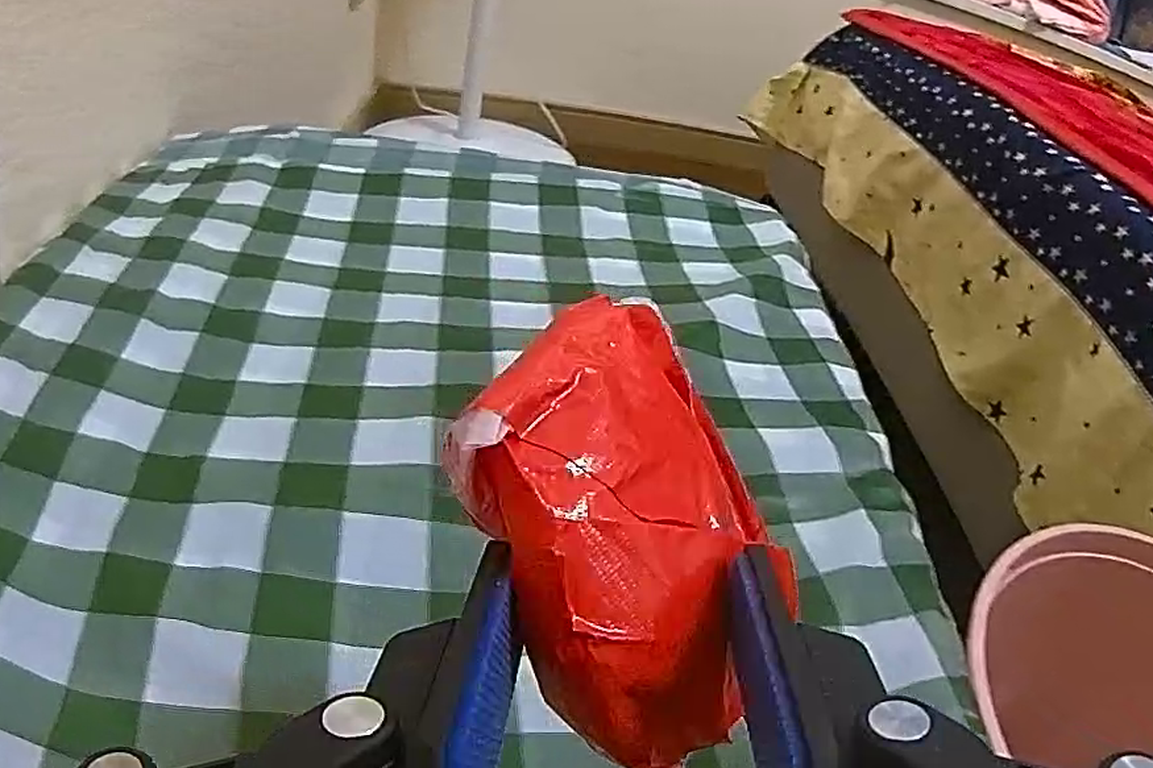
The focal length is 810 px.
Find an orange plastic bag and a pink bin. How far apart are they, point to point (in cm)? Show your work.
Orange plastic bag: pixel (589, 457), depth ≈ 11.6 cm
Pink bin: pixel (1108, 642), depth ≈ 39.2 cm
Gap in the image plane ≈ 31.8 cm
Depth gap = 39.2 - 11.6 = 27.6 cm
Distance = √(gap in the image plane² + depth gap²) = √(31.8² + 27.6²) = 42.1 cm
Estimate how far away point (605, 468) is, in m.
0.12
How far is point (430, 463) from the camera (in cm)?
31.3
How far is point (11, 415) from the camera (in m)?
0.26
